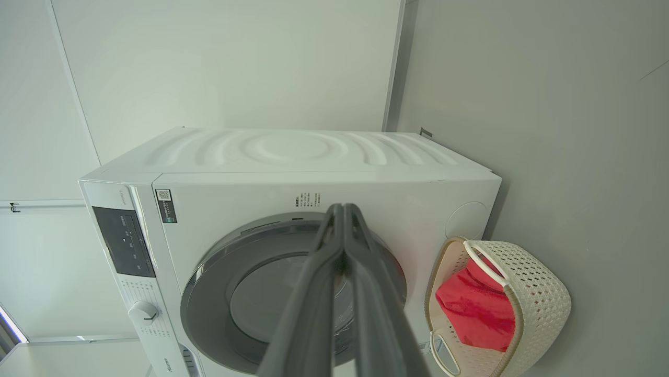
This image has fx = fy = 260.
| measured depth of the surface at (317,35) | 92.8 centimeters. |
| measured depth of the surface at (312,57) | 96.0 centimeters. |
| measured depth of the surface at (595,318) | 38.9 centimeters. |
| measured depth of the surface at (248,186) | 47.6 centimeters. |
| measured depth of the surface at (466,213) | 54.2 centimeters. |
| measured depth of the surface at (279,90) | 100.4 centimeters. |
